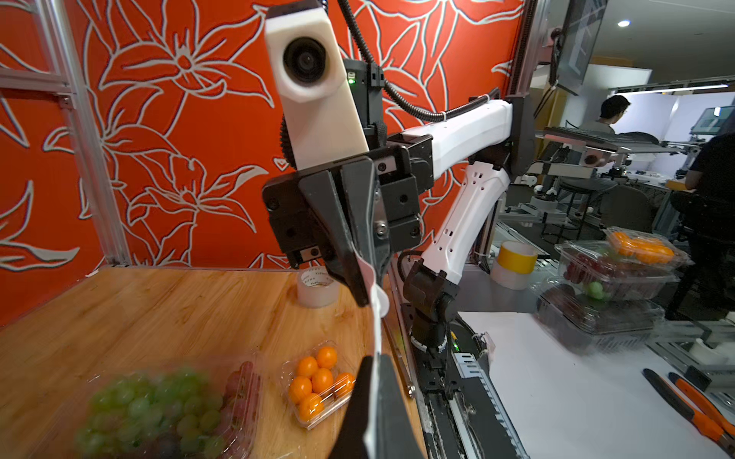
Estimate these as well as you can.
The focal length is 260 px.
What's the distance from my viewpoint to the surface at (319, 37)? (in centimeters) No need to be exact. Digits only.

14

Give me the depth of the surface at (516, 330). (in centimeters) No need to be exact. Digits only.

53

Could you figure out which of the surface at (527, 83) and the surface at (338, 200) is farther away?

surface at (527, 83)

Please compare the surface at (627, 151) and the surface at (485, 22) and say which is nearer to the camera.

surface at (627, 151)

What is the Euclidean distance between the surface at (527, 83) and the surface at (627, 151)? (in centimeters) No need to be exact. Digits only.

27

